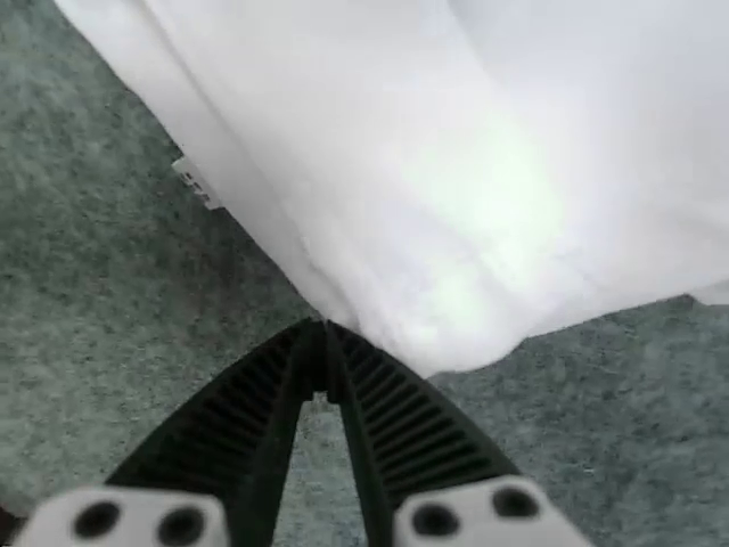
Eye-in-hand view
Input: At what distance from the camera does point [269, 392] appear (inches)?
Output: 4.2 inches.
Input: Give me the direct distance from point [127, 372] to point [493, 26]. Measure in inches.
Output: 6.3 inches.
Input: Work out how far point [253, 212] is from the camera's viewpoint. Measure in inches.
Output: 5.6 inches.
Input: When you look at this photo, can you tell me which of the two, point [596, 332] or point [41, 116], is positioned farther away from the camera that took it?
Output: Point [596, 332].
